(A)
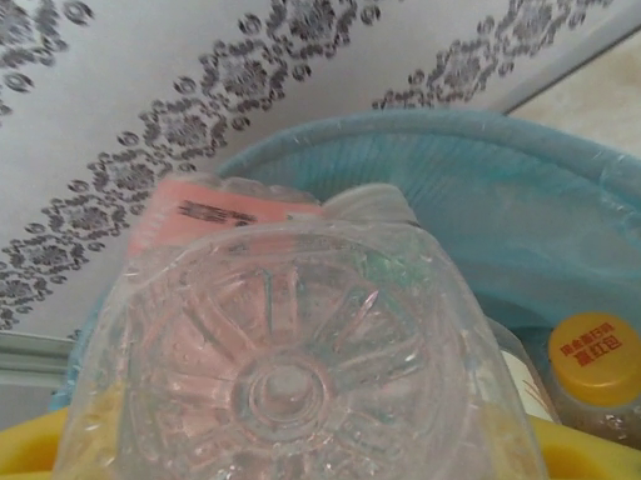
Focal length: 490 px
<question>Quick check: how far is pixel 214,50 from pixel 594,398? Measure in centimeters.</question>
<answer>approx 27.5 cm</answer>
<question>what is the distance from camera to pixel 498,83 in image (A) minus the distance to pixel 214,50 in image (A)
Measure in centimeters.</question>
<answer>Around 11.0 cm deeper.</answer>
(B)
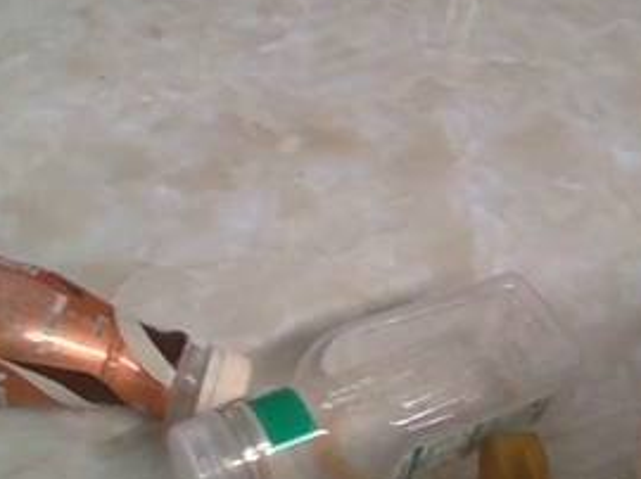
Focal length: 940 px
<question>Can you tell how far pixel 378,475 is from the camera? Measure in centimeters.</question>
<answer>Approximately 38.8 cm.</answer>
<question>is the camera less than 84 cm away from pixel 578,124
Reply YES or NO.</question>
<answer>YES.</answer>
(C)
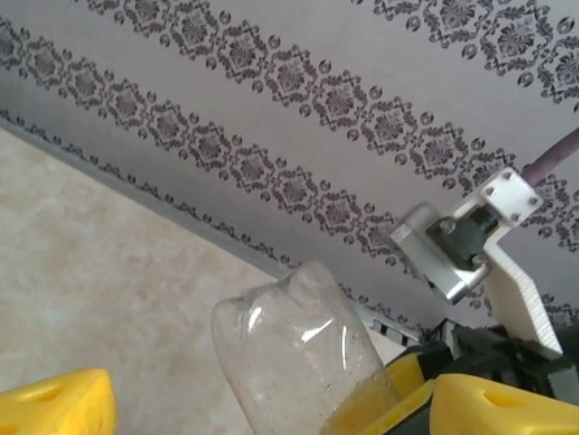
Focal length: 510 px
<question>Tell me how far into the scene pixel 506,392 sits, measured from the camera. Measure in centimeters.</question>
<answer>It's roughly 8.4 cm from the lens.</answer>
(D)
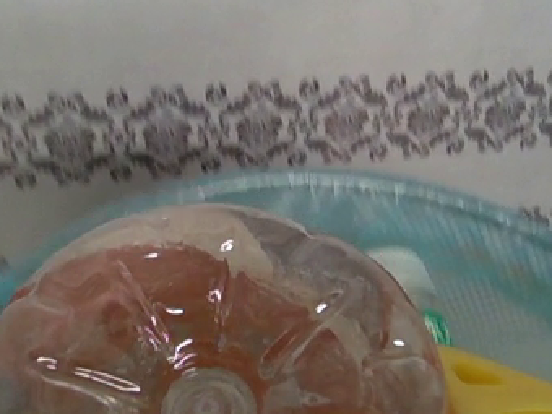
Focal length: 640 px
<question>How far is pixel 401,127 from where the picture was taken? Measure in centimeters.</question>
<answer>Roughly 44.5 cm.</answer>
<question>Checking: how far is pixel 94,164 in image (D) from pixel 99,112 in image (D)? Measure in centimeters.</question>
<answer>Estimated: 4.0 cm.</answer>
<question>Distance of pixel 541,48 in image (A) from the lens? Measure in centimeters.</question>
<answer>Close to 40.1 cm.</answer>
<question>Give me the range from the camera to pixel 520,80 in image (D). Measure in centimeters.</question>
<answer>About 44.5 cm from the camera.</answer>
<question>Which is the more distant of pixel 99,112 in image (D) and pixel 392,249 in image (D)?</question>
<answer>Pixel 99,112 in image (D) is more distant.</answer>
